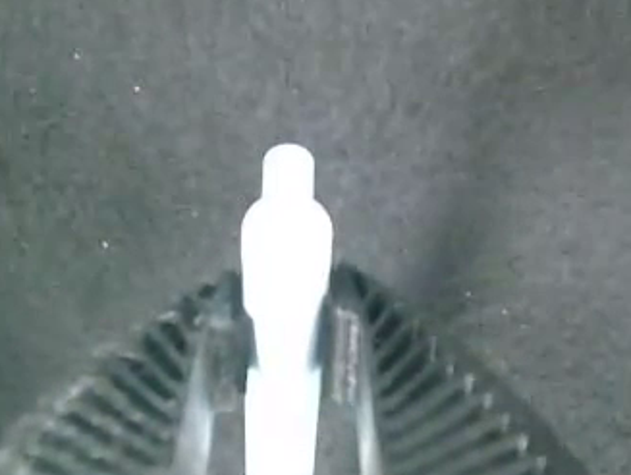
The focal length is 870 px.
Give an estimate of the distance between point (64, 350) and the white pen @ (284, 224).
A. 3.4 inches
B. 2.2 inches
A
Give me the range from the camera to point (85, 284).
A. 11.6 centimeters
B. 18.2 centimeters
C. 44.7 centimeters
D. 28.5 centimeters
B
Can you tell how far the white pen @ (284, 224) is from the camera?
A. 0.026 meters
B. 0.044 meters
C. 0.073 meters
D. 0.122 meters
D
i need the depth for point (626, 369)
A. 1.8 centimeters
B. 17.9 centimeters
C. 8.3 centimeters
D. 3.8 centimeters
B
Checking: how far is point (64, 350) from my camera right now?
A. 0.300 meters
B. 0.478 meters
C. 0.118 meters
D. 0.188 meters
D
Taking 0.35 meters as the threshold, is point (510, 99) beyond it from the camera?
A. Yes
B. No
B
